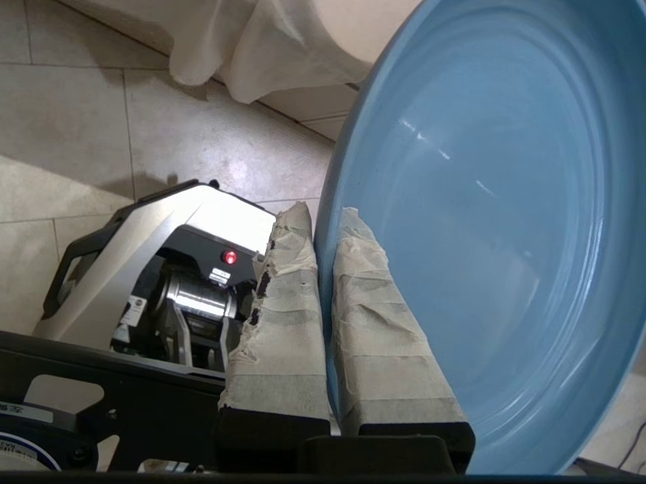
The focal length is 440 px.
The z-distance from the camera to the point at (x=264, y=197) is 45 in.
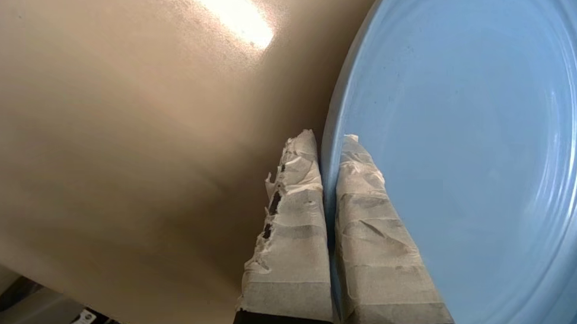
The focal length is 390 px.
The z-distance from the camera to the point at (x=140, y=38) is 5 in.
